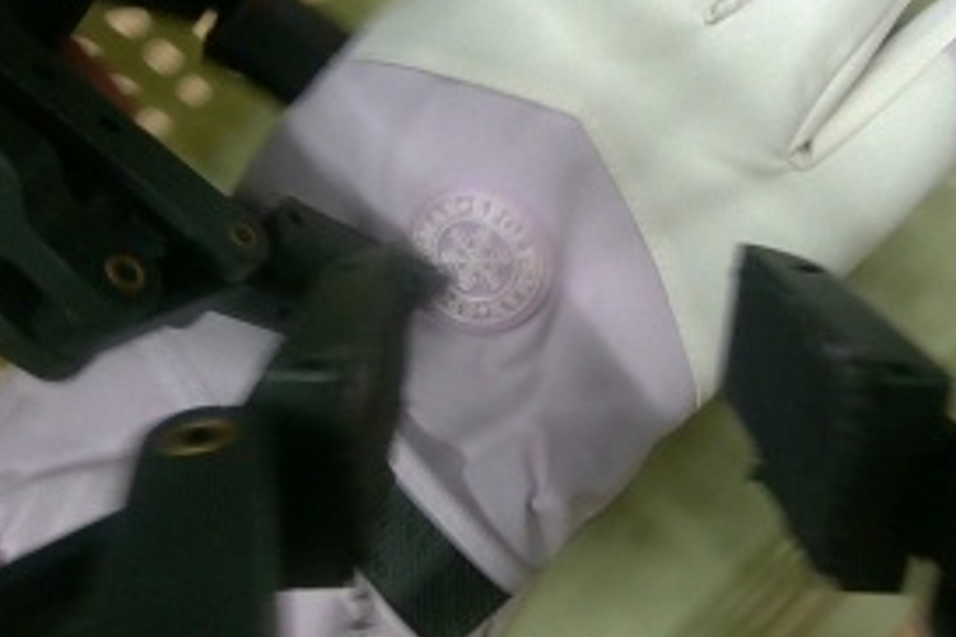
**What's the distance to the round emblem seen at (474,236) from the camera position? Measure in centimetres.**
The round emblem seen at (474,236) sits about 13.3 cm away.

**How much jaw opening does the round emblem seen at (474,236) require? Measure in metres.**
About 0.018 m.

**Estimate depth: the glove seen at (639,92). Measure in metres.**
Around 0.132 m.

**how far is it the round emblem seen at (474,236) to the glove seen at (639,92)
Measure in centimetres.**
They're about 3.8 cm apart.

